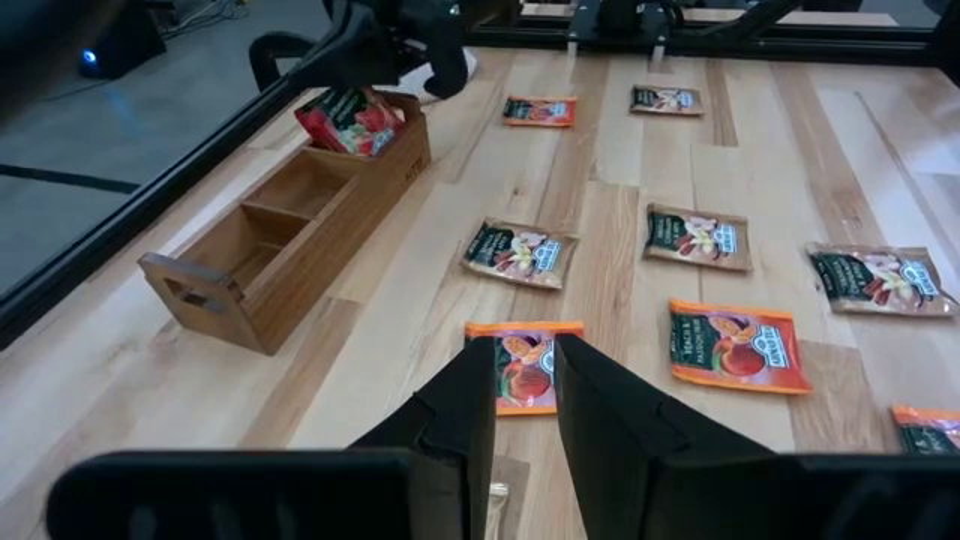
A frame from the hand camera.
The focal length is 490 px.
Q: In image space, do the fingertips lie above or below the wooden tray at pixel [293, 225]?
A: below
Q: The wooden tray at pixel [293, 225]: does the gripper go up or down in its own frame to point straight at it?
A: down
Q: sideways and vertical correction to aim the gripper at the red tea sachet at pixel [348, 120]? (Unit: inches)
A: left 4.7 inches and up 1.5 inches
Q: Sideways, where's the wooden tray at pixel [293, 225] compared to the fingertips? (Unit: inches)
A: left 5.8 inches
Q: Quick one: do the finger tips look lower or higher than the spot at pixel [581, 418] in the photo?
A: higher
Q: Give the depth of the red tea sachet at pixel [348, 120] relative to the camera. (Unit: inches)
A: 15.5 inches
